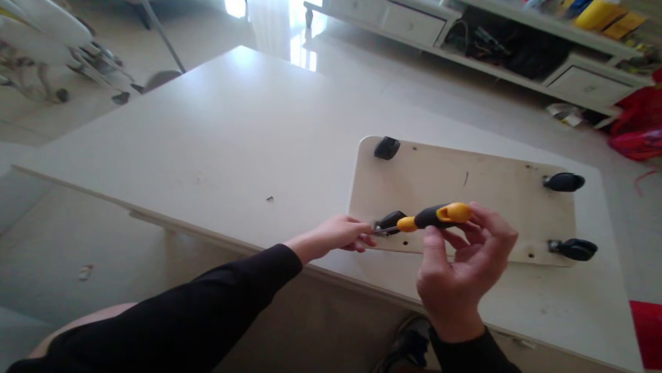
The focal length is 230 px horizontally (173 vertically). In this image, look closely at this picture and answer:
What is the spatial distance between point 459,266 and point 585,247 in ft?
1.29

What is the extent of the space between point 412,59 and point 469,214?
1.96 metres

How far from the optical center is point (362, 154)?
0.46 m

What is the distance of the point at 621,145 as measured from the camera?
1511 millimetres

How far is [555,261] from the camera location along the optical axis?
40.9 cm

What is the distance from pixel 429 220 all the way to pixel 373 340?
76.4cm

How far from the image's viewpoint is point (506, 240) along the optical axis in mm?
165

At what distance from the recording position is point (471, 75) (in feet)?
5.65

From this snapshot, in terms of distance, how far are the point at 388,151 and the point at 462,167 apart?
175 millimetres

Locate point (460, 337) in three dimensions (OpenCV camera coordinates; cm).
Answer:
(11.8, 17.9, 17.9)

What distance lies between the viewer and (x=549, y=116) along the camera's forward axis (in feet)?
5.40

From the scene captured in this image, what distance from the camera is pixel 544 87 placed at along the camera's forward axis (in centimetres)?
156.9

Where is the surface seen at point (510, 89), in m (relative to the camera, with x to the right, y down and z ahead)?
(1.238, -0.868, 1.702)

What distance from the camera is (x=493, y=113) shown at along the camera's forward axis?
138.2cm

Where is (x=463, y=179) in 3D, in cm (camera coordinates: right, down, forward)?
(26.3, -1.7, 45.7)

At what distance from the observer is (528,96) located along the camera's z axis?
1733 millimetres

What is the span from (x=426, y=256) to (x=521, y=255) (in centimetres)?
36.0
